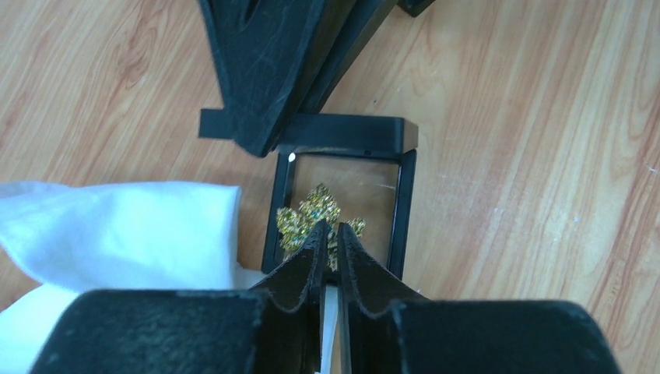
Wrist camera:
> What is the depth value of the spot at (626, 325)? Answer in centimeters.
About 14.1 centimeters
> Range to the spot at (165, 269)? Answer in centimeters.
About 13.2 centimeters
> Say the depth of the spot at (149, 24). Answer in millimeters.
About 231 millimeters
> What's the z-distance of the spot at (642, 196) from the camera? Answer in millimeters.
About 149 millimeters
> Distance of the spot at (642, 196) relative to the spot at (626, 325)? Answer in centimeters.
About 5.7 centimeters
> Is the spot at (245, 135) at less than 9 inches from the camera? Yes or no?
Yes
